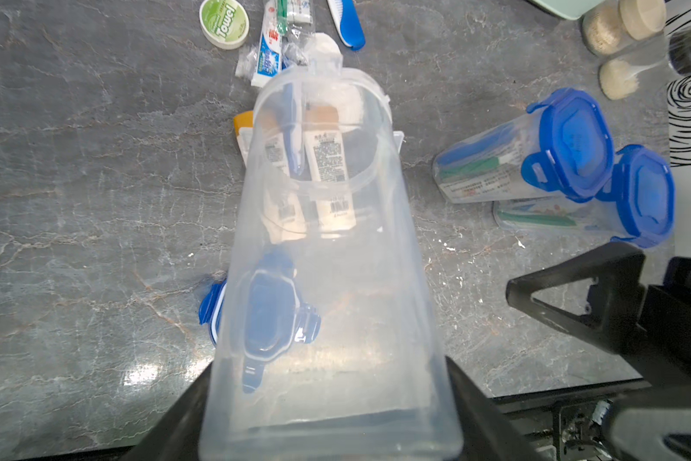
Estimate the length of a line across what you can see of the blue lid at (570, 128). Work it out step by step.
Actual size ≈ 8.4 cm
Opposite edges: (564, 194), (574, 89)
Apparent size = √((574 - 564)² + (194 - 89)²) = 105 px
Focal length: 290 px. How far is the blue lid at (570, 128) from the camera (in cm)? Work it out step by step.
Distance from the camera = focal length · actual size / apparent size = 290 · 8.4 / 105 = 23.2 cm
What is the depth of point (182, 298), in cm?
26.1
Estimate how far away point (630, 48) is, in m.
0.475
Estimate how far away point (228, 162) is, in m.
0.283
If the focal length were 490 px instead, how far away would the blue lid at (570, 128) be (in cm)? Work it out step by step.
Distance from the camera = focal length · actual size / apparent size = 490 · 8.4 / 105 = 39.2 cm
